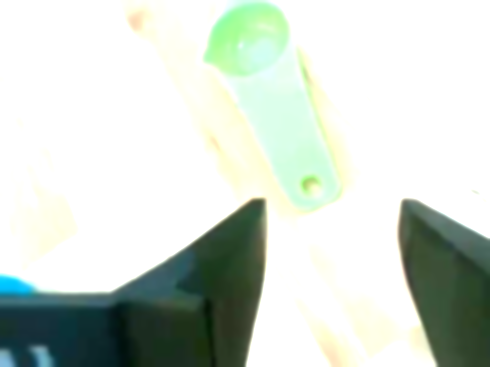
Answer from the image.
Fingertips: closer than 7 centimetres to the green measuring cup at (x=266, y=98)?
No
